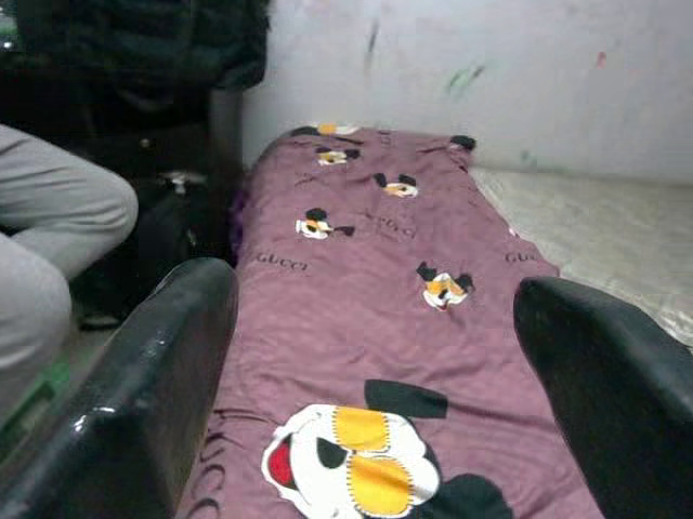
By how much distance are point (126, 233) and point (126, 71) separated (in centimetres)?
36.0

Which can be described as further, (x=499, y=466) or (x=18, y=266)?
(x=18, y=266)

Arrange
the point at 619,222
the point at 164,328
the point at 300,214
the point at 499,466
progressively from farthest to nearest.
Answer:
the point at 619,222
the point at 300,214
the point at 499,466
the point at 164,328

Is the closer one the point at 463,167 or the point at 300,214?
the point at 300,214

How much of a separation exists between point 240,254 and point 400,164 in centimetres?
58.1

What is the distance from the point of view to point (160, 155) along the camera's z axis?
1.00 m

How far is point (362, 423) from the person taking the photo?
494mm

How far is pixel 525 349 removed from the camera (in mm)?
100

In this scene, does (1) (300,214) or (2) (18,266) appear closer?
(2) (18,266)

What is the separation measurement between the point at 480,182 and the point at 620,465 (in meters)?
1.33

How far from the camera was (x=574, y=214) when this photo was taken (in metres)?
1.18

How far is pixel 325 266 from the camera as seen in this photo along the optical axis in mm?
785

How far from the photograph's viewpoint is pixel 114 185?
0.77 m

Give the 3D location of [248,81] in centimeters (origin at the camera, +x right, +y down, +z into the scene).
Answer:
(-22.4, -39.8, 98.3)

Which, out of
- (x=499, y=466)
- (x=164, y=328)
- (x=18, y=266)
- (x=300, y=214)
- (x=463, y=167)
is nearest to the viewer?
(x=164, y=328)

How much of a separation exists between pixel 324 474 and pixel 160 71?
844 millimetres

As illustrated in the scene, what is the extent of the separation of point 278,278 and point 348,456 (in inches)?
13.81

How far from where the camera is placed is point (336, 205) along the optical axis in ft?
3.22

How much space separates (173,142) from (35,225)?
374mm

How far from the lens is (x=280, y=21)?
121.2cm

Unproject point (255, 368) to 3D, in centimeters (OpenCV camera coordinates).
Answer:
(-11.8, 13.8, 55.8)

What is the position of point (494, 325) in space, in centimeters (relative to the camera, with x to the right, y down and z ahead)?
(22.4, 10.3, 67.4)

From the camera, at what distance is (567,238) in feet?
3.41
